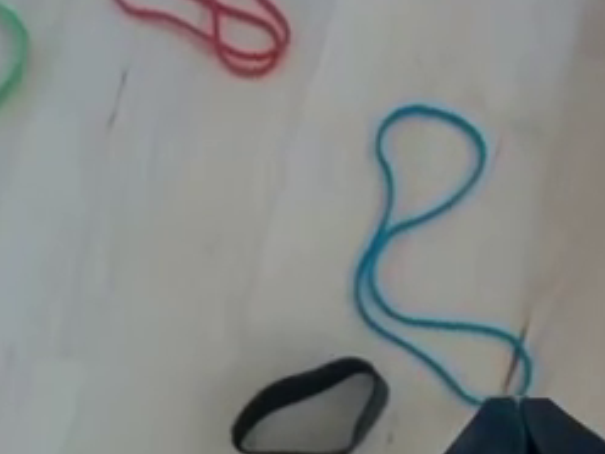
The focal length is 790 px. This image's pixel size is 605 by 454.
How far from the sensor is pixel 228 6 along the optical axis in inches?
12.30

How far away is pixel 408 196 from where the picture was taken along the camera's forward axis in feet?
0.957

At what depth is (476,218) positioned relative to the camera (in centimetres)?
28.9

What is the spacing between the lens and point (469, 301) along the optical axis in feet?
0.921

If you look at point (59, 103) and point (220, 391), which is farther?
point (59, 103)

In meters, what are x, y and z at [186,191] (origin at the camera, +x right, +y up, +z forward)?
(-0.040, 0.012, 0.295)

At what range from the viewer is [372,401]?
26.9 centimetres

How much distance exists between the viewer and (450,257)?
0.285 meters

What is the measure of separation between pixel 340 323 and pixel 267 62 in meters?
0.102

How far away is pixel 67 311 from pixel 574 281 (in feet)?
0.594

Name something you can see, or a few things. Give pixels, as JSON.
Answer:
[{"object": "blue band", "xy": [386, 237]}]

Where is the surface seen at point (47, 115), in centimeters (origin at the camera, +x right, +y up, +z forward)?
(-9.0, 3.9, 30.4)

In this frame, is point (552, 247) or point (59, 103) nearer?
point (552, 247)

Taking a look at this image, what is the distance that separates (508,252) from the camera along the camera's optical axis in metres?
0.285

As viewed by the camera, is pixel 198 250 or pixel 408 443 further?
pixel 198 250

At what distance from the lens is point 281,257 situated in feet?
0.944

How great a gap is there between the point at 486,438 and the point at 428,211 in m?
0.207

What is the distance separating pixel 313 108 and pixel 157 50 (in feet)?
0.202
